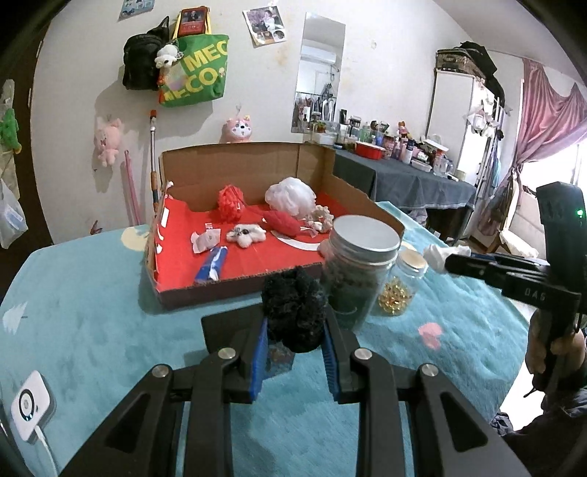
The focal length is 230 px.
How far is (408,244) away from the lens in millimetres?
424

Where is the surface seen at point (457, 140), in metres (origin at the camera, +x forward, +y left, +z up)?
(1.301, -1.342, 0.937)

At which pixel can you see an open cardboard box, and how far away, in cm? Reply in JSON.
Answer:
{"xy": [234, 168], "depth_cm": 41.5}

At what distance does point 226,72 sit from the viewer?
878 mm

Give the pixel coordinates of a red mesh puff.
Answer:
(230, 203)

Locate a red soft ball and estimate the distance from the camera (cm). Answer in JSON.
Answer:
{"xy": [284, 222], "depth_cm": 36.7}

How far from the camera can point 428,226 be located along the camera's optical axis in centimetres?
163.9

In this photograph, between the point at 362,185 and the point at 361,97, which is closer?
the point at 362,185

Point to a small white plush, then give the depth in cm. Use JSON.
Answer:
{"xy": [246, 234], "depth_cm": 35.0}

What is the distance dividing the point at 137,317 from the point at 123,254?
0.155 m

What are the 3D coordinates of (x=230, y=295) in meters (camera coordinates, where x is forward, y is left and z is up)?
(0.255, 0.075, -0.049)

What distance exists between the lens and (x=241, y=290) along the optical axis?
10.01 inches

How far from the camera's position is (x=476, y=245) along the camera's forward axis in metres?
1.995

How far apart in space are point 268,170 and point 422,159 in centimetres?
134.8

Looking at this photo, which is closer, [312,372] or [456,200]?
[312,372]

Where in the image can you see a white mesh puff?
(290, 194)

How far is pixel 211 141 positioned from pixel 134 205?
1.902 feet

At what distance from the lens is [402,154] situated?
49.29 inches

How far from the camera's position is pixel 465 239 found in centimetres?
206.0

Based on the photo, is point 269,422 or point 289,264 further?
point 289,264

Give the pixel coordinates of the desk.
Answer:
(91, 311)

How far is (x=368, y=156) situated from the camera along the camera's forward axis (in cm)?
108.1

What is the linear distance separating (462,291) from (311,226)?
0.302 meters
